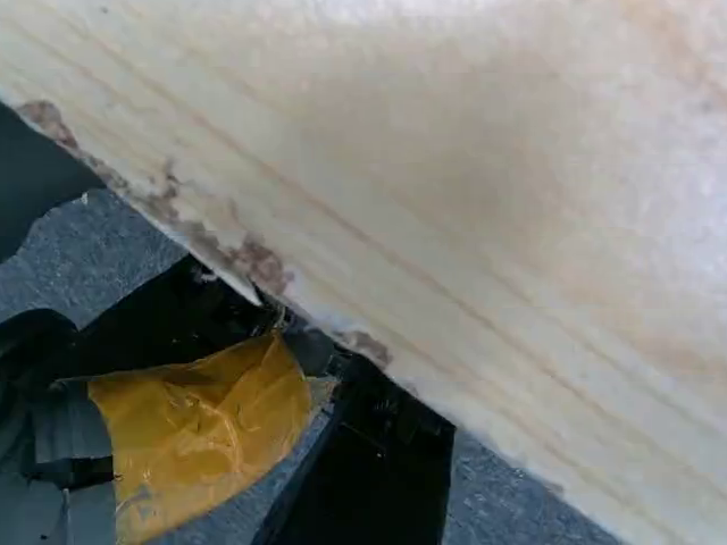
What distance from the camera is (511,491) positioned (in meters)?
0.762

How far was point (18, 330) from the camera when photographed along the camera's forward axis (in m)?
0.271

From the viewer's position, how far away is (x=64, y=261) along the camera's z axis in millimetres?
749

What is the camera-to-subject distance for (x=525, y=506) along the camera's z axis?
0.765 metres

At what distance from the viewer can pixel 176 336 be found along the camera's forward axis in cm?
31.9

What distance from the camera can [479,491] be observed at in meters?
0.765
